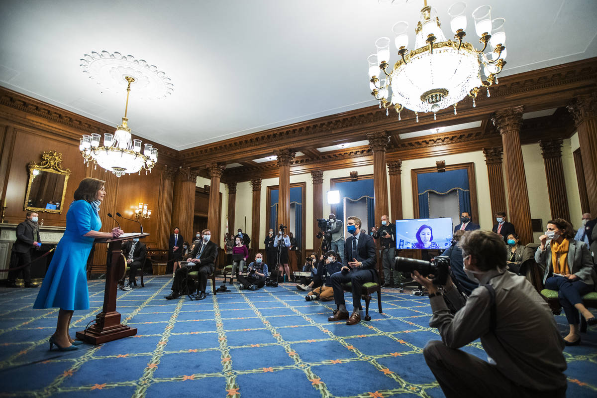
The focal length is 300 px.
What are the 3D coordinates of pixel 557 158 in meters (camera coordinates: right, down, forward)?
(6.80, -1.07, 7.77)

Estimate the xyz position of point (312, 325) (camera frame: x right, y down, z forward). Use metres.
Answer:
(0.17, 1.49, 3.52)

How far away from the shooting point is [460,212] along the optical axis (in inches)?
342

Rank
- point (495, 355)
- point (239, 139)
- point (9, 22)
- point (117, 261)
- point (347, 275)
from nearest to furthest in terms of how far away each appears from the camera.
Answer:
1. point (495, 355)
2. point (117, 261)
3. point (347, 275)
4. point (9, 22)
5. point (239, 139)

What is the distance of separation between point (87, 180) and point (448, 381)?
3082 mm

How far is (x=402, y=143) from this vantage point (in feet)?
31.1

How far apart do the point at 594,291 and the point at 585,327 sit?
0.46m

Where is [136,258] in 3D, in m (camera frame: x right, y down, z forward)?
(-3.60, 1.32, 6.56)

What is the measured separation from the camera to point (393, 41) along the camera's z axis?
17.5ft

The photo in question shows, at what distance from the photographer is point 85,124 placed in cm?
840

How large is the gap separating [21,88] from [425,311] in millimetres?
9633

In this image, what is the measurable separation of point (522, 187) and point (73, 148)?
11.1m

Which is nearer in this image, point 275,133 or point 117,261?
point 117,261

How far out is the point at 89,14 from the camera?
15.3 ft

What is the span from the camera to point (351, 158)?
1052 cm

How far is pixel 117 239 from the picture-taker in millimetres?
2822

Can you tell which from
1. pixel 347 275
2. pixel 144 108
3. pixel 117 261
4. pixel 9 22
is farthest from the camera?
pixel 144 108

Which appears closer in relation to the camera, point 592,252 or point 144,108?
point 592,252

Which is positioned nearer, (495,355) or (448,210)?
(495,355)

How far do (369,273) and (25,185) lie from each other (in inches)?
331

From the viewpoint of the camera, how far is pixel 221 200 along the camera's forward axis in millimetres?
12906

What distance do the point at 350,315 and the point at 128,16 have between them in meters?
5.69

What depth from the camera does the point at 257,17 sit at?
4.76 m
